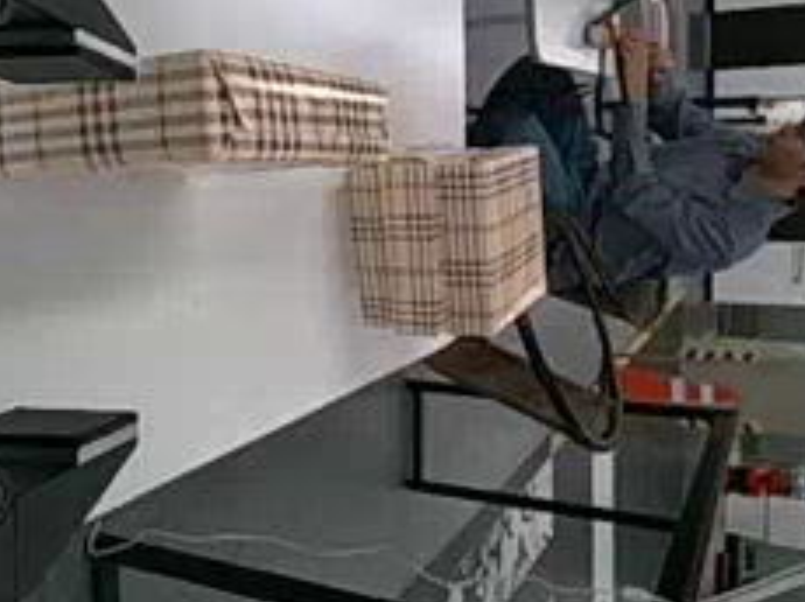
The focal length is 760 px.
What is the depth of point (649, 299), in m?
2.08
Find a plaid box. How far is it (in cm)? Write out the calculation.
Pixel: (446, 204)
Endpoints: (441, 151), (453, 332)
Span in the image = √((453 - 441)² + (332 - 151)²) = 181 px
True span ≈ 11.0 cm
Depth = focal length × true span / span in the image = 760 × 11.0 / 181 = 46.2 cm
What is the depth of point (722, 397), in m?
4.68
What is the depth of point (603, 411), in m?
1.60
